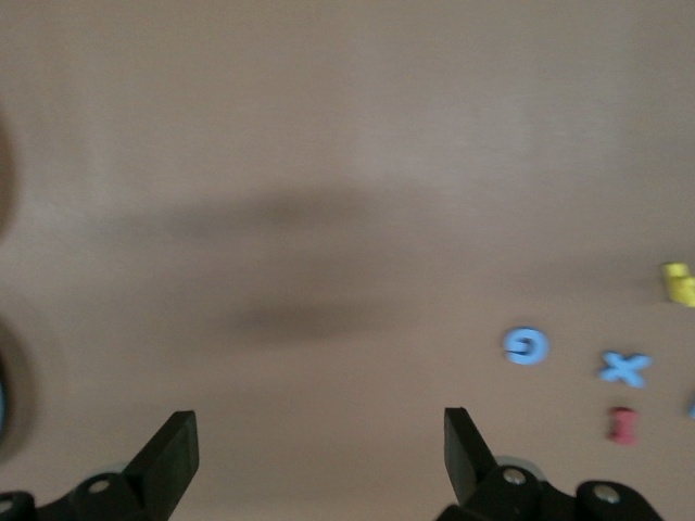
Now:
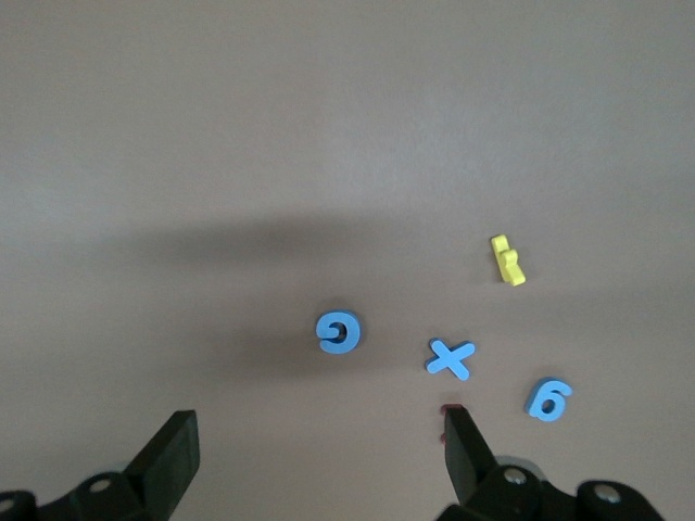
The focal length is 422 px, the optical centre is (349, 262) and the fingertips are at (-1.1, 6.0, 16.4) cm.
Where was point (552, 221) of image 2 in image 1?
out of view
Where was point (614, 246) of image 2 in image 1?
out of view
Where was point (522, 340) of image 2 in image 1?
[690, 353]
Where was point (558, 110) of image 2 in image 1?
out of view
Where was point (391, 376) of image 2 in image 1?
[567, 382]
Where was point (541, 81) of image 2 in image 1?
out of view
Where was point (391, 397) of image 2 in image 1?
[566, 401]
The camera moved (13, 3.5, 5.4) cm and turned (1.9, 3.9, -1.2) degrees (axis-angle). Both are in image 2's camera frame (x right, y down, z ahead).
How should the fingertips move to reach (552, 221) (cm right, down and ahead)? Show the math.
Match in image 1: out of view, so can't triangulate
Depth by eye: about 29.5 cm
Right of the camera = (x - centre x) * depth / focal length = (552 - 349) * 29.5 / 422 = 14.2 cm
Down from the camera = (y - centre y) * depth / focal length = (221 - 262) * 29.5 / 422 = -2.9 cm
Offset = (right, down, depth) - fingertips = (14.2, -2.9, 29.5) - (-1.1, 6.0, 16.4) = (15.3, -8.9, 13.1) cm
Between the fingers? no
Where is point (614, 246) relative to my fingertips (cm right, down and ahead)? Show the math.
Match in image 1: out of view, so can't triangulate
Depth by eye: about 29.7 cm
Right of the camera: about 18.8 cm
Down from the camera: about -1.1 cm
Offset = (right, down, depth) - fingertips = (18.8, -1.1, 29.7) - (-1.1, 6.0, 16.4) = (19.9, -7.1, 13.3) cm
Between the fingers? no
